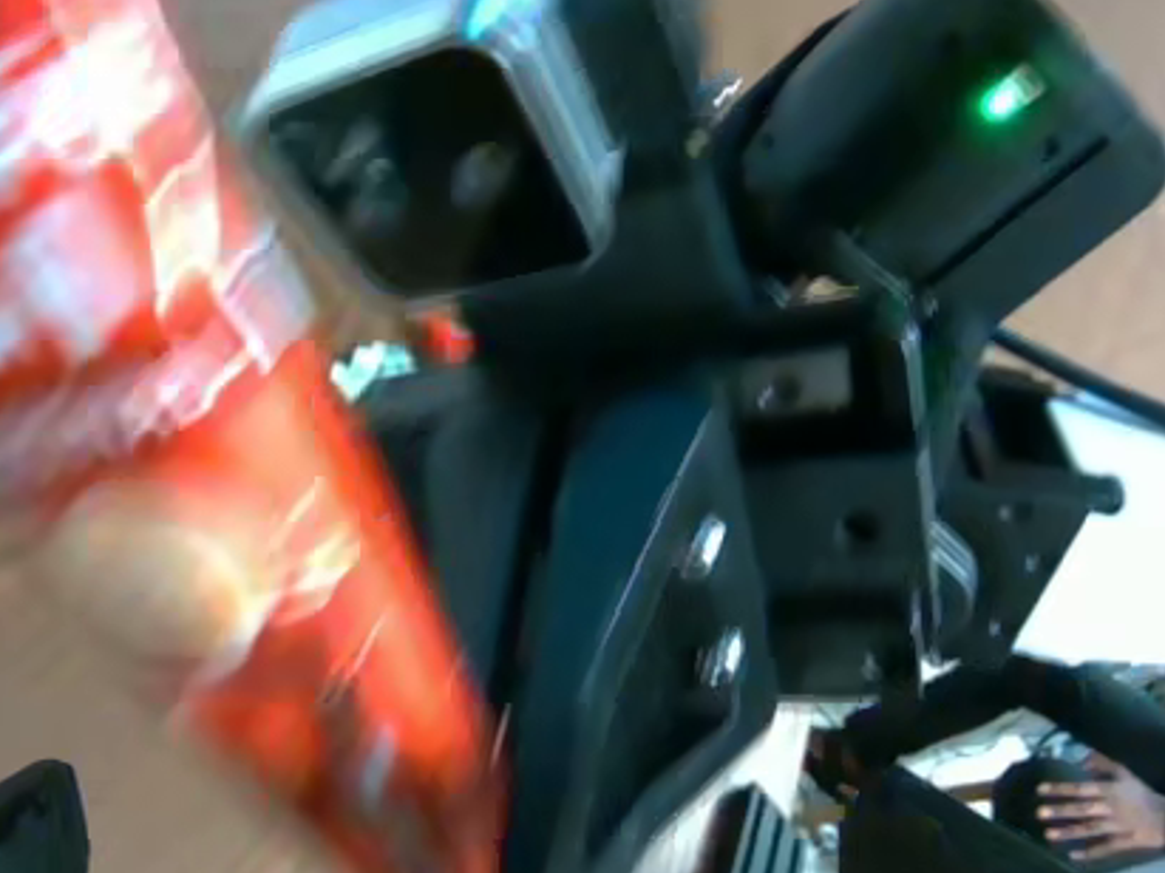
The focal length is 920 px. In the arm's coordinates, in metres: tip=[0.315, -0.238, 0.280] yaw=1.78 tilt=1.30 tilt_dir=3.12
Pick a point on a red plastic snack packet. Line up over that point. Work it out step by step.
Red plastic snack packet: pixel (137, 403)
Spot straight below the gripper: (448, 815)
Offset right in the image ≈ -0.048 m
Offset up in the image ≈ 0.009 m
Image right, in the arm's axes = (cos(yaw), sin(yaw)) = (cos(1.78), sin(1.78)) = (-0.208, 0.978)
Image up, in the arm's axes = (-sin(yaw), cos(yaw)) = (-0.978, -0.208)
Move = offset right × image right + offset up × image up = -0.048 × (-0.208, 0.978) + 0.009 × (-0.978, -0.208) = (0.001, -0.049) m
Goal = tip + move = (0.315, -0.238) + (0.001, -0.049) = (0.316, -0.287) m
Length of the move = √(0.001² + (-0.049)²) = 0.049 m
Lined up before moving (within 0.02 m)? 0.049 ≥ 0.02, so no
